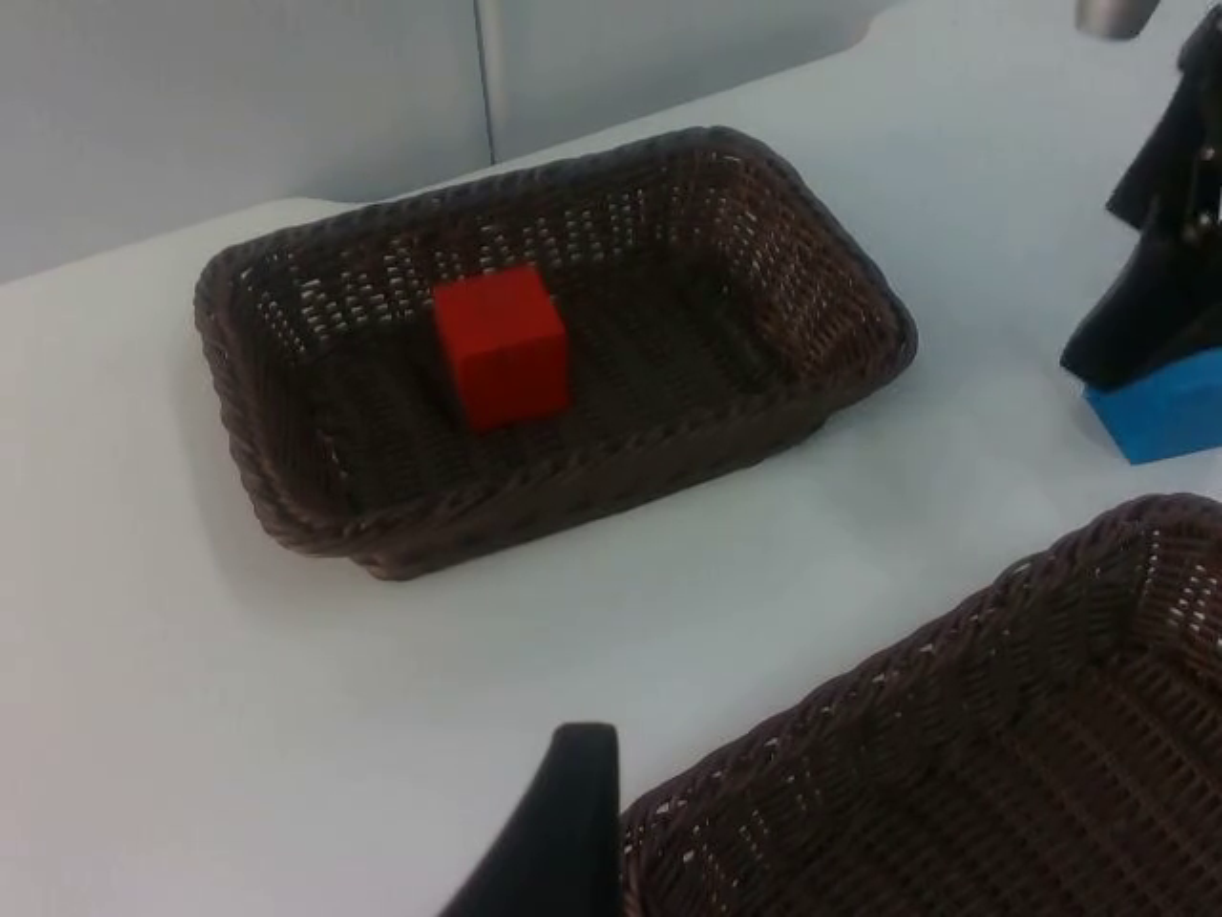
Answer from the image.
The real-world width of the red cube is close to 5.2cm.
The distance between the camera and the red cube comes out to 51.4cm.
